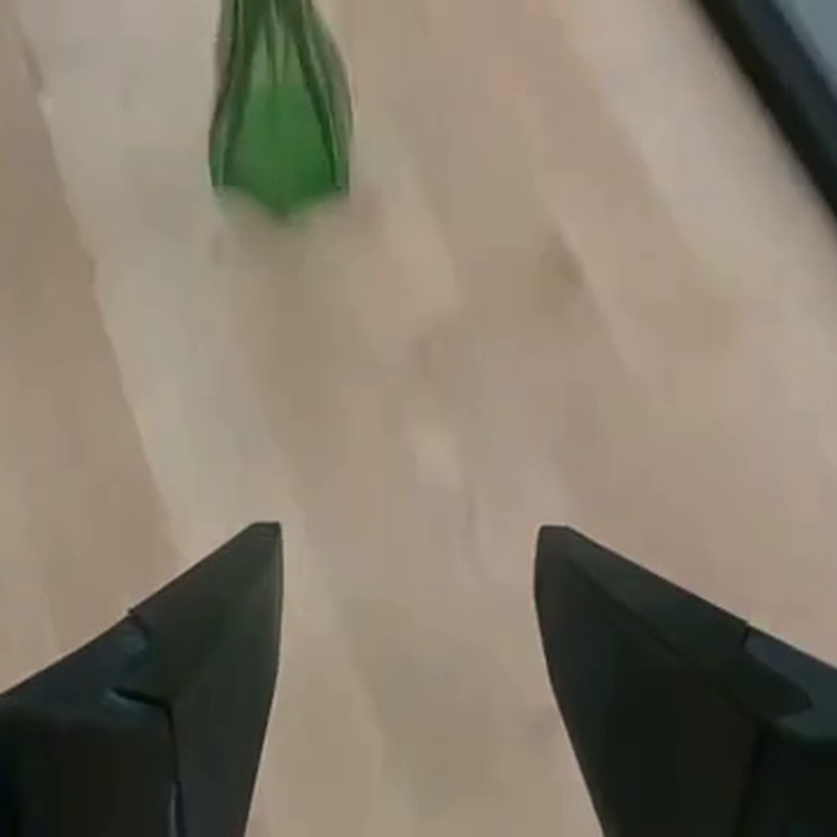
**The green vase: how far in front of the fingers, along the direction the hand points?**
8.1 inches.

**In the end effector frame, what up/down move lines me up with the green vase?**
Up 2.5 inches.

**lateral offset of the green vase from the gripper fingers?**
Left 1.4 inches.

